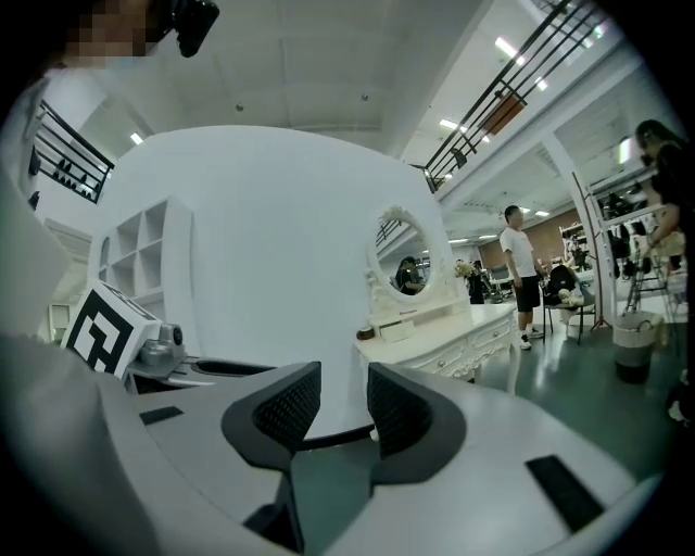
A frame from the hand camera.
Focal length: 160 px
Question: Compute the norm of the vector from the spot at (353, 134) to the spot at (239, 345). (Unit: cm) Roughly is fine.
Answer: 511 centimetres

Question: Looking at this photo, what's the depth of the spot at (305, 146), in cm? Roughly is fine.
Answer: 112 centimetres

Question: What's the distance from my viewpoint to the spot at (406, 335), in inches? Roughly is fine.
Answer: 31 inches

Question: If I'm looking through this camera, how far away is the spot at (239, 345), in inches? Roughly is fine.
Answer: 34 inches

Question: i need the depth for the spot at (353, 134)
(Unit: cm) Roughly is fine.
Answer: 348 centimetres

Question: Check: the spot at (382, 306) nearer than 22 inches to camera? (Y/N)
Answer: N

